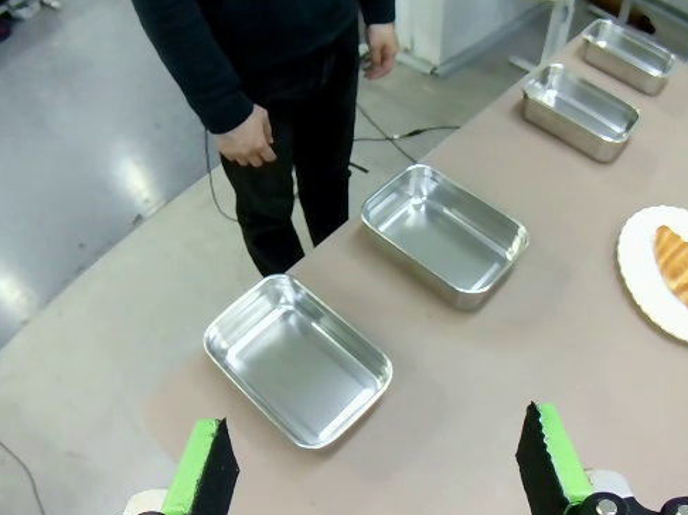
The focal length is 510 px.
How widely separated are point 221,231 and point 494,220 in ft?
4.44

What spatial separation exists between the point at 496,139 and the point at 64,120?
2331 mm

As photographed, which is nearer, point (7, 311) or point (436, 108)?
point (7, 311)

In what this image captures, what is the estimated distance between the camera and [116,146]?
2143 mm

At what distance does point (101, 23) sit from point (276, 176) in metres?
2.72

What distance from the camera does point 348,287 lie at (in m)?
0.62

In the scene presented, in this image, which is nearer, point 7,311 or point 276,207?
point 276,207

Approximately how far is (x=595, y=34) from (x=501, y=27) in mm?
1666

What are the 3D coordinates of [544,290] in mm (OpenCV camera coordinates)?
(247, 39, 600)

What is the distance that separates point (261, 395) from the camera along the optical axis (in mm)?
538

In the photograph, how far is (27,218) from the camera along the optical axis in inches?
75.99

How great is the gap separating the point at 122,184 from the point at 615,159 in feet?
6.09

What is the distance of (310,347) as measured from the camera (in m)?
0.57

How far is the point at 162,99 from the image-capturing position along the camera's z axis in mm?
2314

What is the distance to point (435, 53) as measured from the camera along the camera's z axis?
2150mm

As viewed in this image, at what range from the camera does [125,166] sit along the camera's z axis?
205.8 centimetres

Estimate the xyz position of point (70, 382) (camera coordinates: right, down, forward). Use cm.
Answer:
(-90.3, 40.2, 149.0)

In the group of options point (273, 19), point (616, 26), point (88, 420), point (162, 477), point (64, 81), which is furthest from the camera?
point (64, 81)

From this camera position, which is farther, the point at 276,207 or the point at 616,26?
the point at 276,207

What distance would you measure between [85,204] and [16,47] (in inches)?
81.74

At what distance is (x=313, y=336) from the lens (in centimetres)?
58.0

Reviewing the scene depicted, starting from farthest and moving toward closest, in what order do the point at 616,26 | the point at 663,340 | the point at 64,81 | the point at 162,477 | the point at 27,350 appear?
the point at 64,81, the point at 27,350, the point at 162,477, the point at 616,26, the point at 663,340

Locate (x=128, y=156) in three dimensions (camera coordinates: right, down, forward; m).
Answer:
(-0.943, -0.454, 2.094)
